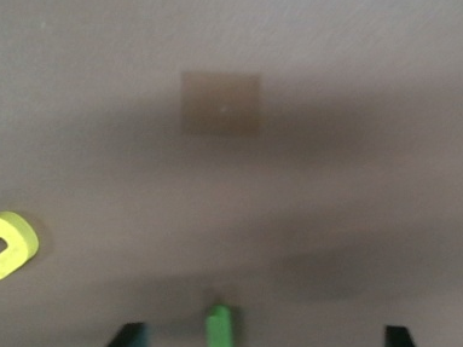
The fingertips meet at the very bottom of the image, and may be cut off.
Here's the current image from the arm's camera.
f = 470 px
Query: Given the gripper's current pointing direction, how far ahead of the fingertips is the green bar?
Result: 3.0 centimeters
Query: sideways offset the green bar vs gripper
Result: left: 2.2 centimeters
